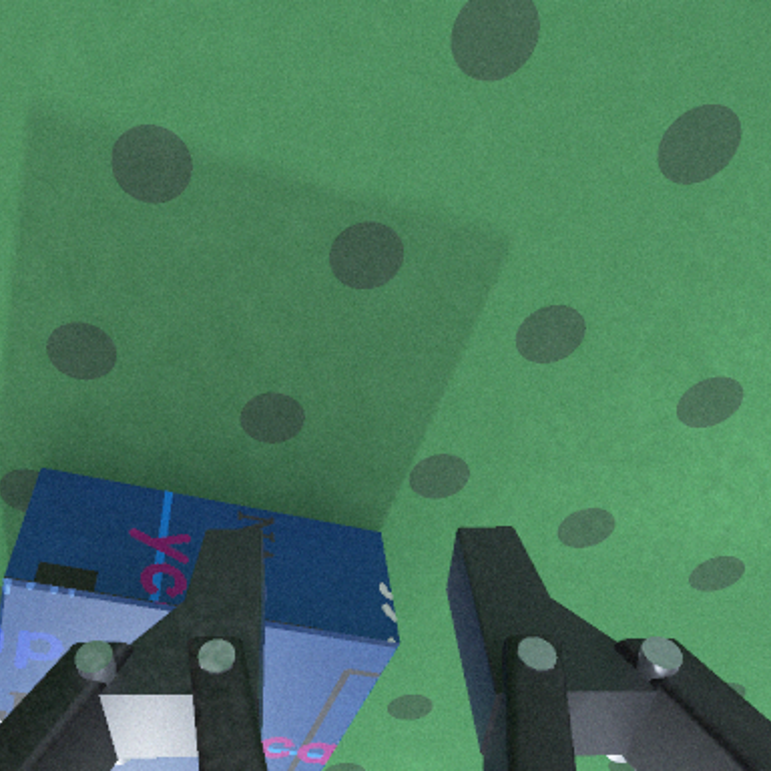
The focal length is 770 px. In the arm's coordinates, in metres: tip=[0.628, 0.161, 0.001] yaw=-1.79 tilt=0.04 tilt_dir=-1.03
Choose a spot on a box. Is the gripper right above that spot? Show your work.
Box: pixel (143, 567)
Spot straight below the gripper: (333, 383)
Offset right in the image ≈ -0.039 m
Offset up in the image ≈ -0.027 m
Image right, in the arm's axes = (cos(yaw), sin(yaw)) = (cos(-1.79), sin(-1.79)) = (-0.217, -0.976)
Image up, in the arm's axes = (-sin(yaw), cos(yaw)) = (0.976, -0.217)
Move = offset right × image right + offset up × image up = -0.039 × (-0.217, -0.976) + (-0.027) × (0.976, -0.217) = (-0.018, 0.044) m
New position = tip + move = (0.628, 0.161) + (-0.018, 0.044) = (0.610, 0.205) m
Length of the move = √((-0.018)² + 0.044²) = 0.048 m
Lined up (within 0.02 m)? 0.048 ≥ 0.02, so no
